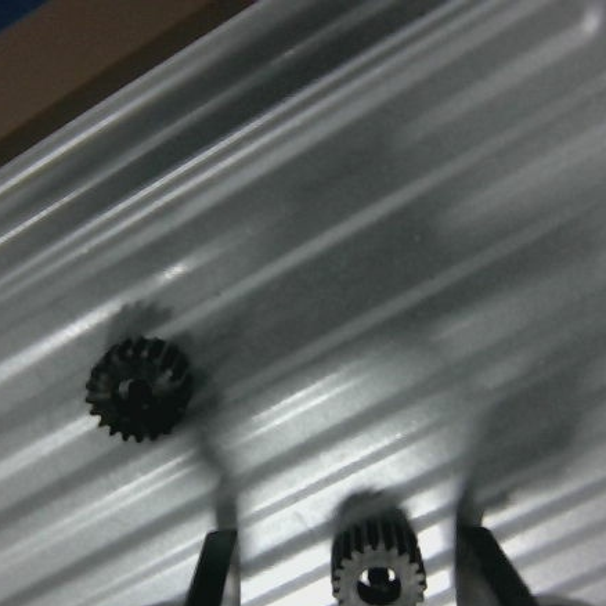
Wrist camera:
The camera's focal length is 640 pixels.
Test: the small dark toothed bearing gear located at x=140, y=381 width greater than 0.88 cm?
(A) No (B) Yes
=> B
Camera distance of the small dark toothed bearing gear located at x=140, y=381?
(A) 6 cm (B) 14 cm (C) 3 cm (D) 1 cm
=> B
